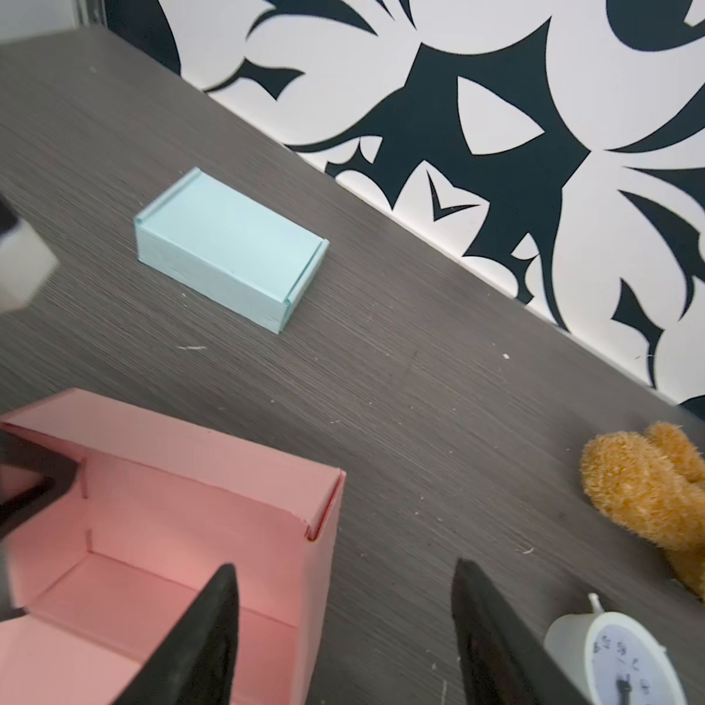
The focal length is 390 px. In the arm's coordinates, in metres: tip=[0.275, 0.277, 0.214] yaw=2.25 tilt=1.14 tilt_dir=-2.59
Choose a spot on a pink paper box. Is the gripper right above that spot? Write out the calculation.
Pink paper box: at (98, 593)
Going straight down, the gripper lands at: (254, 644)
Error right in the image ≈ -0.090 m
Error up in the image ≈ 0.019 m
Image right, in the arm's axes = (cos(yaw), sin(yaw)) = (cos(2.25), sin(2.25)) = (-0.628, 0.778)
Image up, in the arm's axes = (-sin(yaw), cos(yaw)) = (-0.778, -0.628)
Move = error right × image right + error up × image up = -0.090 × (-0.628, 0.778) + 0.019 × (-0.778, -0.628) = (0.042, -0.082) m
Target = tip + move = (0.275, 0.277) + (0.042, -0.082) = (0.317, 0.195) m
Distance to move = √(0.042² + (-0.082)²) = 0.092 m
Lined up (within 0.02 m)? 0.092 ≥ 0.02, so no
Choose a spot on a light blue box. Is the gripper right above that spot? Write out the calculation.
Light blue box: at (212, 238)
Going straight down, the gripper lands at: (254, 644)
Error right in the image ≈ -0.084 m
Error up in the image ≈ 0.288 m
Image right, in the arm's axes = (cos(yaw), sin(yaw)) = (cos(2.25), sin(2.25)) = (-0.628, 0.778)
Image up, in the arm's axes = (-sin(yaw), cos(yaw)) = (-0.778, -0.628)
Move = error right × image right + error up × image up = -0.084 × (-0.628, 0.778) + 0.288 × (-0.778, -0.628) = (-0.171, -0.246) m
Target = tip + move = (0.275, 0.277) + (-0.171, -0.246) = (0.104, 0.031) m
Distance to move = √((-0.171)² + (-0.246)²) = 0.300 m
Lined up (within 0.02 m)? 0.300 ≥ 0.02, so no
